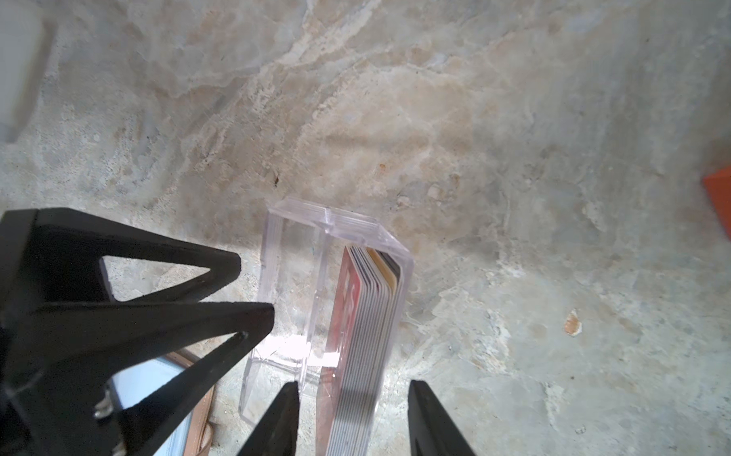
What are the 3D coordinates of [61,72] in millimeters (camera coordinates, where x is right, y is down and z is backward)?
(-225, -108, -197)

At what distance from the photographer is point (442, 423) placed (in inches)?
2.69

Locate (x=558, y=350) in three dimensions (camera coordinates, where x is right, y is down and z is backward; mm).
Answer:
(101, 60, -143)

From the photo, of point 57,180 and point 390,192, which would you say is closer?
point 390,192

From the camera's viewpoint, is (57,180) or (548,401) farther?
(57,180)

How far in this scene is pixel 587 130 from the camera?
0.135m

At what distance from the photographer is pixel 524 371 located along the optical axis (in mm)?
147

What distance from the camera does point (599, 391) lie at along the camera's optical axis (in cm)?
14.1

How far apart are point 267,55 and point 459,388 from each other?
0.215 m

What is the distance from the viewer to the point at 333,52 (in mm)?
156

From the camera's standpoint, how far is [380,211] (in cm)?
15.8

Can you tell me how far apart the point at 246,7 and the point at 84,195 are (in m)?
0.182

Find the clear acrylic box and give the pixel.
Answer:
(299, 251)

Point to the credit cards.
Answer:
[367,330]

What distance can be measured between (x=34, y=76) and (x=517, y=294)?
36.7 cm

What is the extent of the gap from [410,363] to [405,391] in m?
0.018

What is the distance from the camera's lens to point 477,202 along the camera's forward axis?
0.147 meters

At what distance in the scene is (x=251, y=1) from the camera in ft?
0.537

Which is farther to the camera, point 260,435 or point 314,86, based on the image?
point 314,86
